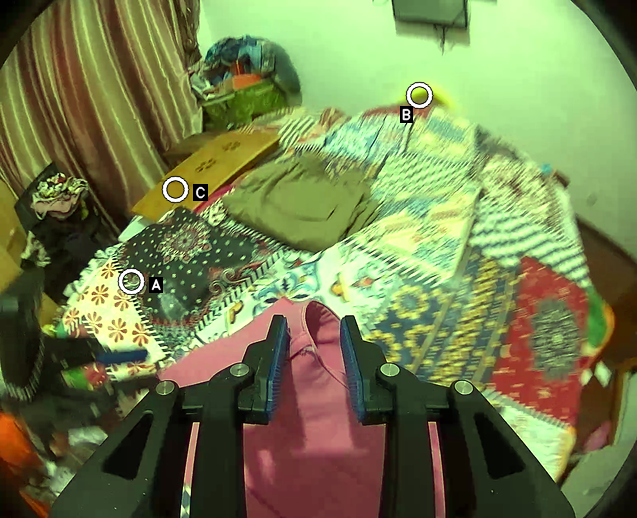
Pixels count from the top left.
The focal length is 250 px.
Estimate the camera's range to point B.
107.6 cm
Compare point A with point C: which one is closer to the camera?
point A
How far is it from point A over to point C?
45.3 cm
